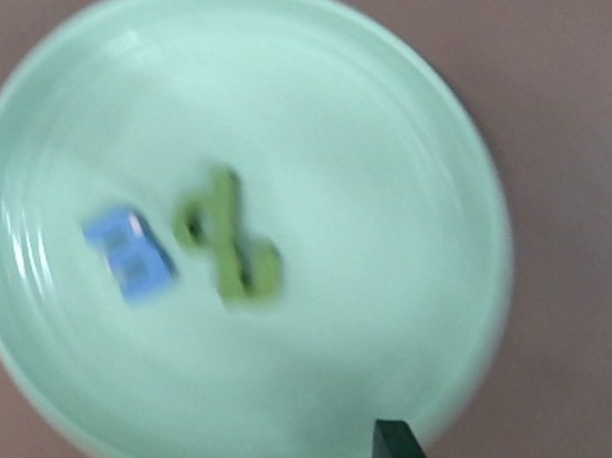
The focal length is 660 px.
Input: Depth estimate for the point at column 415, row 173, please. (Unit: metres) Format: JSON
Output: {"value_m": 0.242}
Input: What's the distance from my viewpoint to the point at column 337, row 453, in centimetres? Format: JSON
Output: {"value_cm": 26.5}
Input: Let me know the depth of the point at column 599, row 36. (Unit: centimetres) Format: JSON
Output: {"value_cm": 23.9}
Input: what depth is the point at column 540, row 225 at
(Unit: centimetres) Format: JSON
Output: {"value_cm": 25.9}
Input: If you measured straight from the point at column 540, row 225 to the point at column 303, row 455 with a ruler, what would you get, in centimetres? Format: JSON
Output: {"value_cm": 12.8}
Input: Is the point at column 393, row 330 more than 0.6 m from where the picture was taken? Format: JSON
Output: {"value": false}
